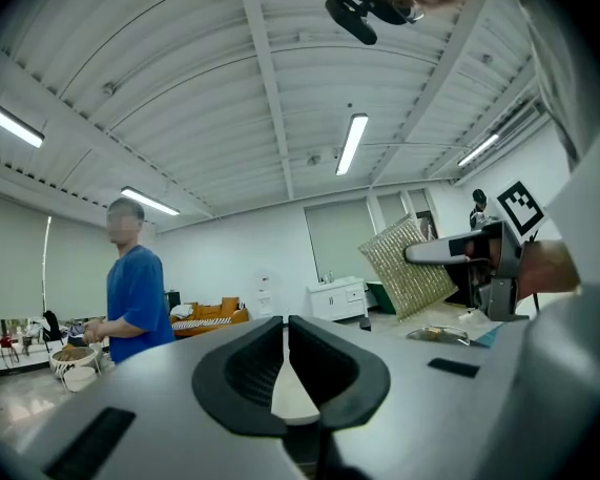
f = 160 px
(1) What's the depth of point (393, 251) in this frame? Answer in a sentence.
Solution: I'd say 0.20 m.
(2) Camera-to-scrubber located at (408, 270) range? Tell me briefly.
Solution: Roughly 0.19 m from the viewpoint.
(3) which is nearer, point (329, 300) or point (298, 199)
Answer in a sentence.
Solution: Pretty sure it's point (329, 300).
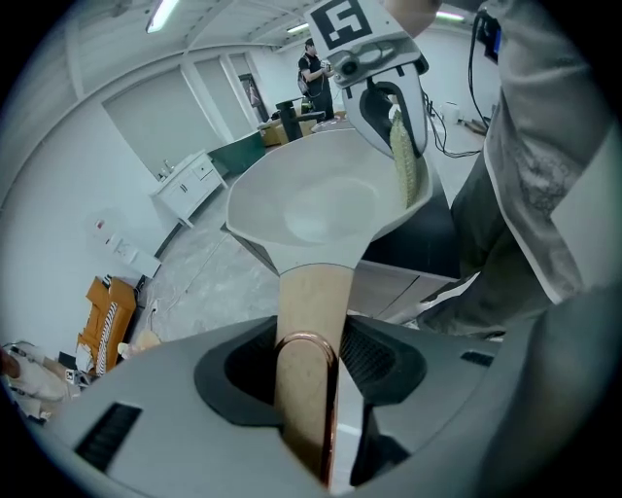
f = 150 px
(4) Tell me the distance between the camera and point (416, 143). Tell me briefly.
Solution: About 0.12 m from the camera.
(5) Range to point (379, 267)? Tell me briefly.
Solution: About 0.20 m.
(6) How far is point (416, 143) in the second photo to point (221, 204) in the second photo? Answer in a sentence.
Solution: My estimate is 2.60 m.
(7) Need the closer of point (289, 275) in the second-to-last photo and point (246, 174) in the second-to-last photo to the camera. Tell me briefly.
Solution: Point (246, 174) in the second-to-last photo, I think.
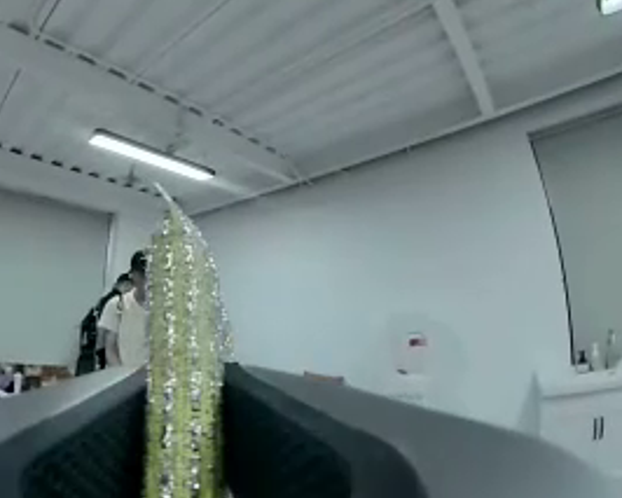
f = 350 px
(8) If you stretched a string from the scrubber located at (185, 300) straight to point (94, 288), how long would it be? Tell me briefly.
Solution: Roughly 4.50 m in a straight line.
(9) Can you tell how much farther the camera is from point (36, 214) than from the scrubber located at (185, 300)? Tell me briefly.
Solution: Around 3.09 m, I think.
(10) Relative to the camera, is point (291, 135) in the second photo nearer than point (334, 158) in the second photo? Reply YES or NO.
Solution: NO.
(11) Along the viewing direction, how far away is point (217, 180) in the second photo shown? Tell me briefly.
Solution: 2.23 m.
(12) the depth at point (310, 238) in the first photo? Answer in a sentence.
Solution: It's roughly 3.49 m from the lens.
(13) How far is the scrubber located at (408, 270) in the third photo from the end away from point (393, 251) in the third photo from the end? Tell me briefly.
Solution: approx 0.03 m
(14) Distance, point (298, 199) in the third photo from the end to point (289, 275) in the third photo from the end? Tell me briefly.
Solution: 1.68 m or so.
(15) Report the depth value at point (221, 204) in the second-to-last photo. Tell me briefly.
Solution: Close to 2.13 m.
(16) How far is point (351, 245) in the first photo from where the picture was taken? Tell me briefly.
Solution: Estimated at 3.54 m.
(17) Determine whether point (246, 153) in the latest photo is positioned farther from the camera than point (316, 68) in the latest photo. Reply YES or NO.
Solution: YES.
